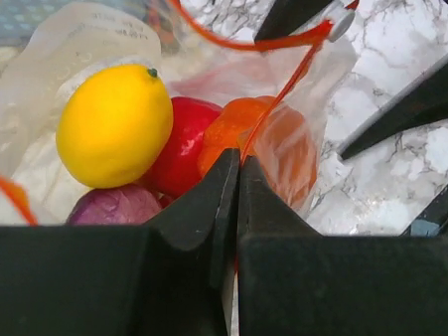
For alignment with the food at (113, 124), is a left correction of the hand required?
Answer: yep
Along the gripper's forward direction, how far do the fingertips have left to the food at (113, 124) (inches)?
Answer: 2.1
